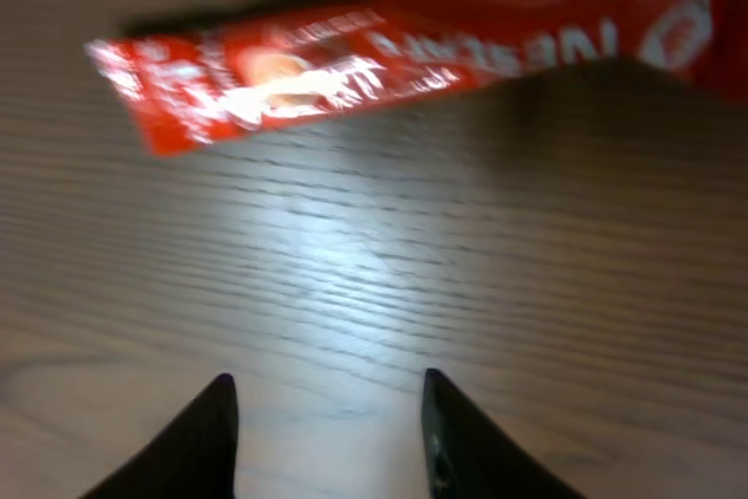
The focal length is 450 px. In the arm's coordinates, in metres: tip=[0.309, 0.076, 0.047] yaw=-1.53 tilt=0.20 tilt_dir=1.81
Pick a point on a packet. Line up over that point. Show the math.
Packet: pixel (281, 69)
Spot straight below the gripper: (359, 272)
Gap right in the picture ≈ -0.020 m
Gap up in the picture ≈ 0.063 m
Picture right, in the arm's axes = (cos(yaw), sin(yaw)) = (cos(-1.53), sin(-1.53)) = (0.041, -0.999)
Picture up, in the arm's axes = (-sin(yaw), cos(yaw)) = (0.999, 0.041)
Move = gap right * picture right + gap up * picture up = -0.020 * (0.041, -0.999) + 0.063 * (0.999, 0.041) = (0.062, 0.023) m
Goal = tip + move = (0.309, 0.076) + (0.062, 0.023) = (0.371, 0.099) m
Length of the move = sqrt(0.062^2 + 0.023^2) = 0.066 m
Lined up already (within 0.02 m)? 0.066 >= 0.02, so no
